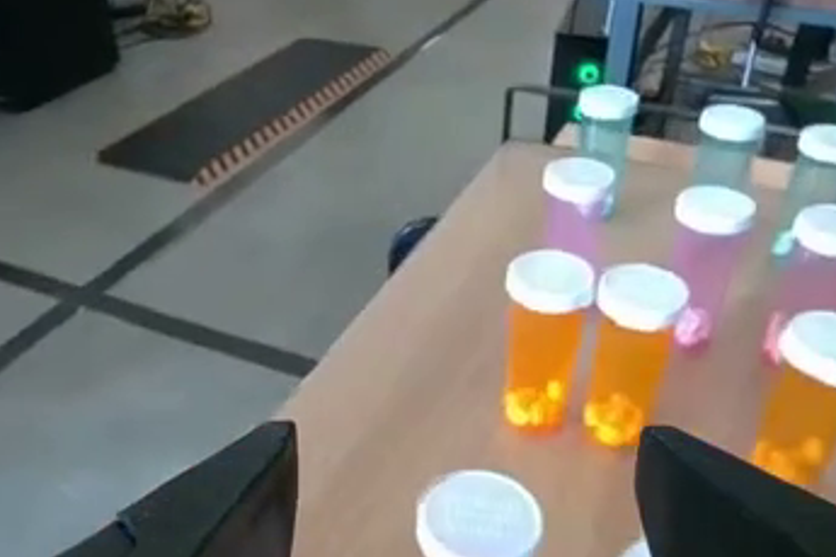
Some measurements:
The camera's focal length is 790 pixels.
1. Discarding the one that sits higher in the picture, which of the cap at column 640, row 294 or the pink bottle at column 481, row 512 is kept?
the pink bottle
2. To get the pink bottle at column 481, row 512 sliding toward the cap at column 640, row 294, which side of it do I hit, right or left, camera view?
left
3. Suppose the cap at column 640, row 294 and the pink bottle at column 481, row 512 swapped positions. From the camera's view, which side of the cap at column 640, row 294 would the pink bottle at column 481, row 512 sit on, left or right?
right
